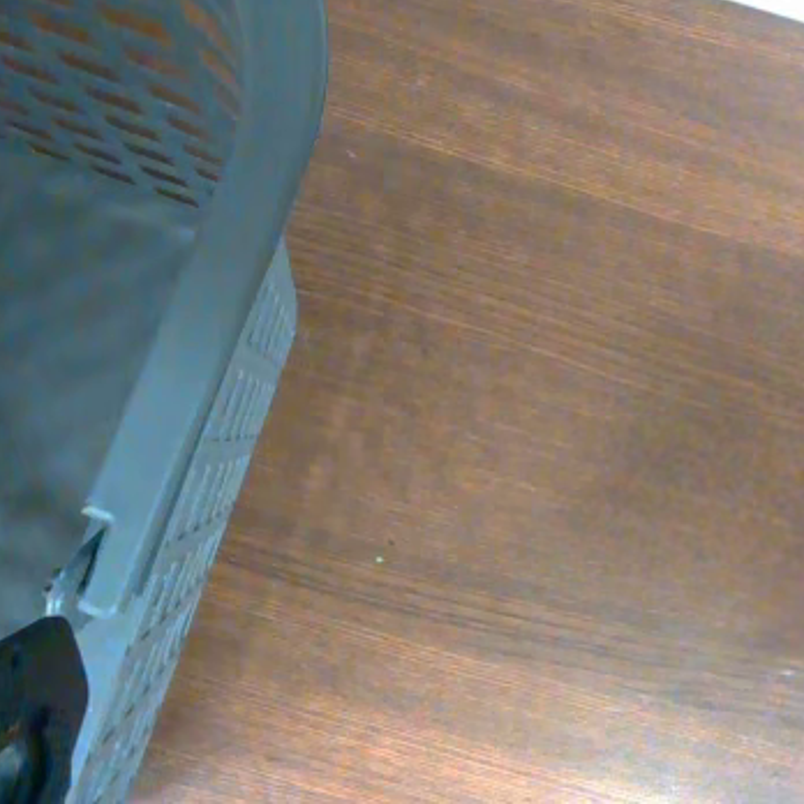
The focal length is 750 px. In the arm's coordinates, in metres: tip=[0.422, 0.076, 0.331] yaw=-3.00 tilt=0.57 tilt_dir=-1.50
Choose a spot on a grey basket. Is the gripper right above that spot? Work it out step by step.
Grey basket: at (19, 137)
Going straight down, the gripper lands at: (430, 513)
Offset right in the picture ≈ -0.223 m
Offset up in the picture ≈ 0.197 m
Picture right, in the arm's axes = (cos(yaw), sin(yaw)) = (cos(-3.00), sin(-3.00)) = (-0.990, -0.141)
Picture up, in the arm's axes = (-sin(yaw), cos(yaw)) = (0.141, -0.990)
Move = offset right × picture right + offset up × picture up = -0.223 × (-0.990, -0.141) + 0.197 × (0.141, -0.990) = (0.249, -0.164) m
Target = tip + move = (0.422, 0.076) + (0.249, -0.164) = (0.671, -0.088) m
Length of the move = √(0.249² + (-0.164)²) = 0.298 m
Lined up (within 0.02 m)? 0.298 ≥ 0.02, so no
